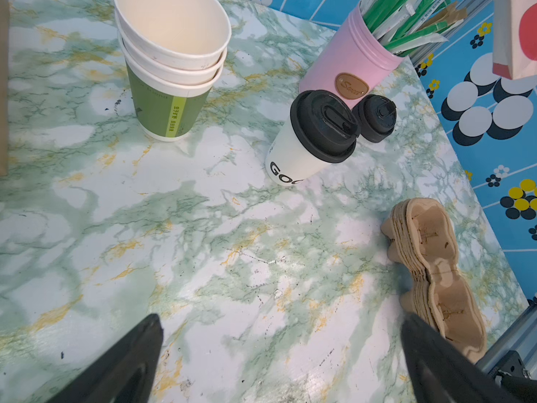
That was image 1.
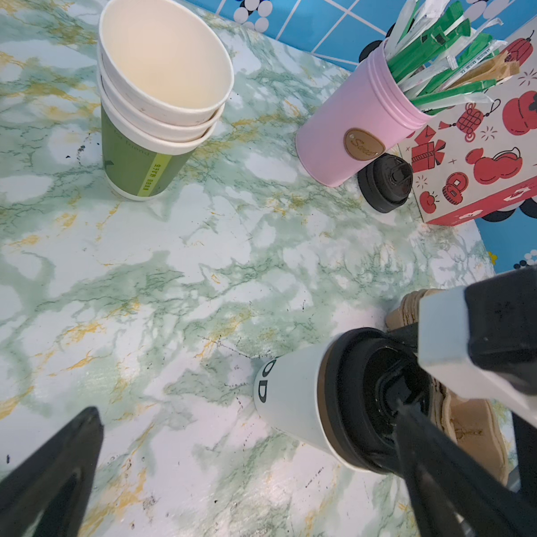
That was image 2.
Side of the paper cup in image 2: left.
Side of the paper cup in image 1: left.
